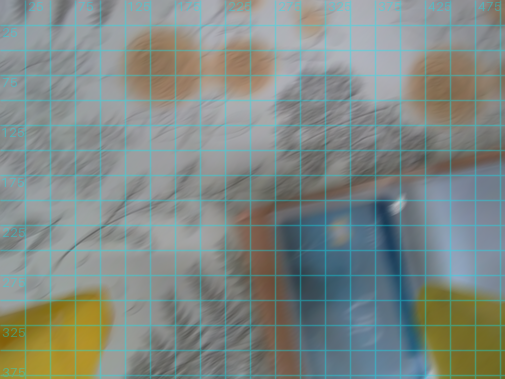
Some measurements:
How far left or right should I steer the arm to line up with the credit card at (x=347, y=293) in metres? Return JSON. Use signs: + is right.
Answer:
{"right_m": 0.041}
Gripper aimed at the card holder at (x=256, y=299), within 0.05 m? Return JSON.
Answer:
{"value": true}
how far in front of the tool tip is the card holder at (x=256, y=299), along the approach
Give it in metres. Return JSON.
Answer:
{"value_m": 0.040}
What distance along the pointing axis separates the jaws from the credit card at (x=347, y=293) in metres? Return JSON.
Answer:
{"value_m": 0.038}
